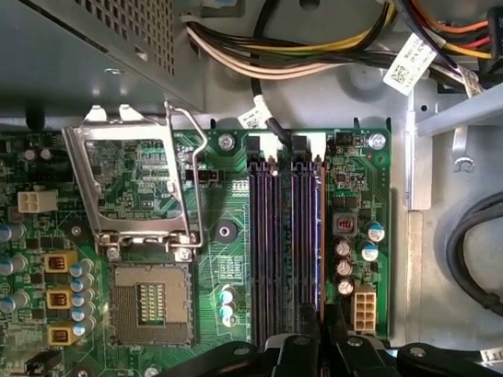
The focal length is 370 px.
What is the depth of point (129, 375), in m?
0.185
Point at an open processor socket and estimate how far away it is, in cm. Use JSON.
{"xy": [152, 301], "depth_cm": 18.0}
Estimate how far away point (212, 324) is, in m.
0.181
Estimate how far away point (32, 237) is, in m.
0.180
